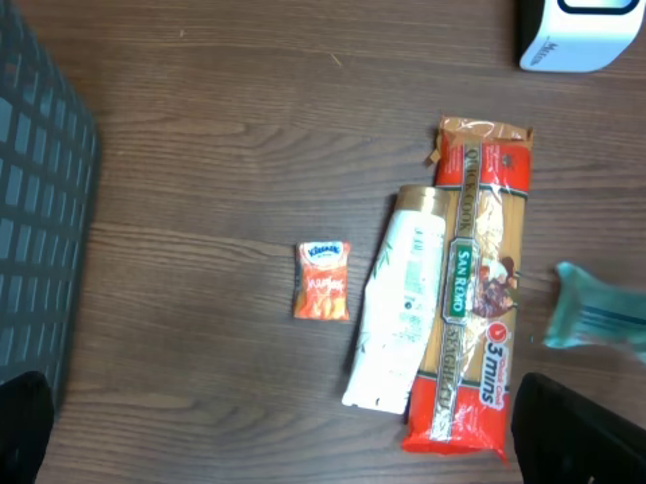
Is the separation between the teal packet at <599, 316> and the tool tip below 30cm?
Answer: no
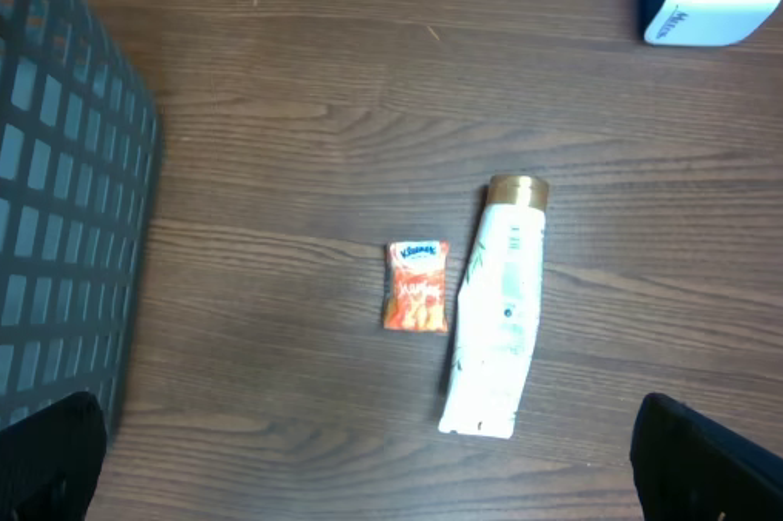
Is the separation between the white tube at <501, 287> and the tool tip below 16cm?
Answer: no
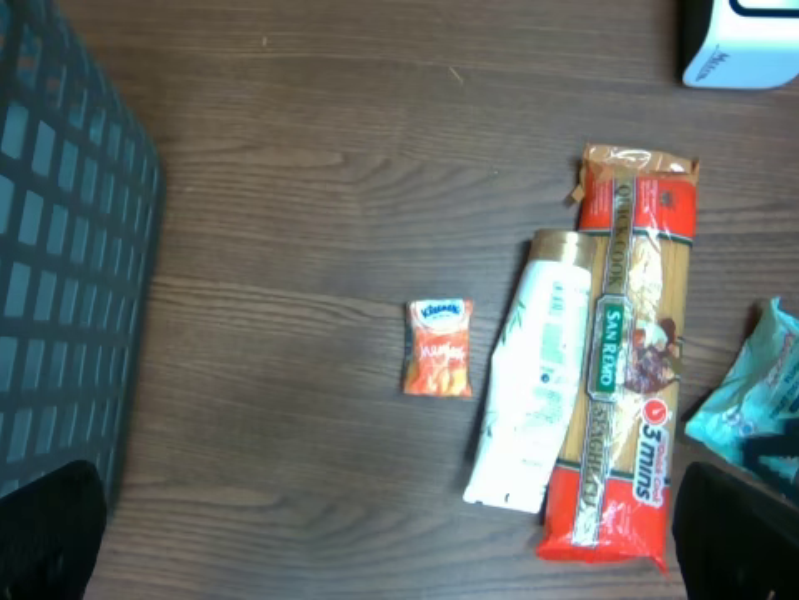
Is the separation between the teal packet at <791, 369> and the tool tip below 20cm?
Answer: no
